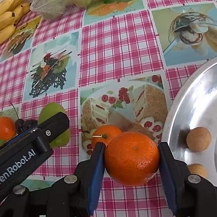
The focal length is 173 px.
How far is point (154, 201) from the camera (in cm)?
16.6
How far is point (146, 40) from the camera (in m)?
0.24
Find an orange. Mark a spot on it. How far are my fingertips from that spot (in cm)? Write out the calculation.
Where the fingertips would meet: pixel (131, 150), depth ≈ 12.9 cm
Orange: pixel (132, 158), depth ≈ 9.9 cm
Forward = object depth - fingertip depth = 9.9 - 12.9 = -3.0 cm
Right of the fingertips ≈ 0.0 cm
Down from the fingertips ≈ -0.3 cm
Distance = √(forward² + right² + down²) = √((-3.0)² + 0.0² + (-0.3)²) = 3.0 cm
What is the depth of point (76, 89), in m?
0.24
